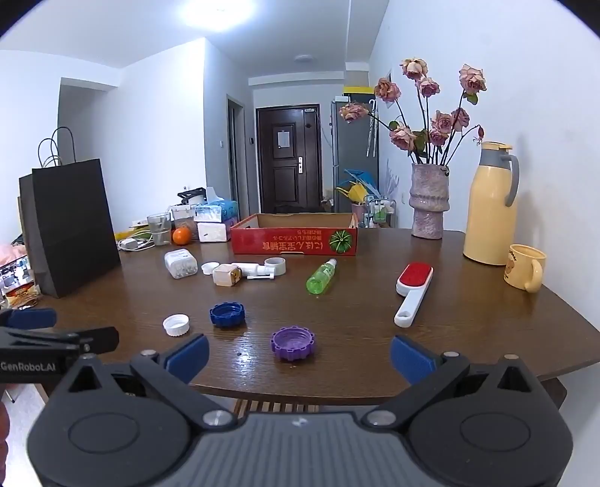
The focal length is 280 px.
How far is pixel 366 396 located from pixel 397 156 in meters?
2.374

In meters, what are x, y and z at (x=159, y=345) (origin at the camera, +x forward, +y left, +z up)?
(0.355, 0.203, -0.107)

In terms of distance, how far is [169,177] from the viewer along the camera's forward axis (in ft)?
9.554

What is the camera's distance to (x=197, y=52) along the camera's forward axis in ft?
7.634

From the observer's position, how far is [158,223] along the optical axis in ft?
2.751

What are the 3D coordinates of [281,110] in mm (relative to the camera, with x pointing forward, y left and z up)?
(4444, 353, 2890)

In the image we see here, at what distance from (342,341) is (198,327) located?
0.215m

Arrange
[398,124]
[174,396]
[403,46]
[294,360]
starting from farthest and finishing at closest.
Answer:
[403,46]
[398,124]
[294,360]
[174,396]

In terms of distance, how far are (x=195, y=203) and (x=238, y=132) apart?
3786 millimetres

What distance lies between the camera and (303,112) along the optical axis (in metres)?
4.424

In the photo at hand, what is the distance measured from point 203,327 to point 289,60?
4.421 m

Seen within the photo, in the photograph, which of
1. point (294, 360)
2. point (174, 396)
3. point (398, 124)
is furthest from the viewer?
point (398, 124)

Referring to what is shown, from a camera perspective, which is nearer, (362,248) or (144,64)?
(362,248)

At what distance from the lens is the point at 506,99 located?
1.862 ft

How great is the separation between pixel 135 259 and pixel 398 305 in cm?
73.9

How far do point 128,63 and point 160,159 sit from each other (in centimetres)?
159.5

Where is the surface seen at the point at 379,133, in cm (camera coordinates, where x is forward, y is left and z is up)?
(287.3, -90.8, 159.7)

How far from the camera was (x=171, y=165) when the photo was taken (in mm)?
2856

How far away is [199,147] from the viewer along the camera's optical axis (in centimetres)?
277.3

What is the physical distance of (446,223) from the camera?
123.1cm

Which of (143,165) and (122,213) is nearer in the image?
(143,165)

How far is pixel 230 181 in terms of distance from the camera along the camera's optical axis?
371.7 cm
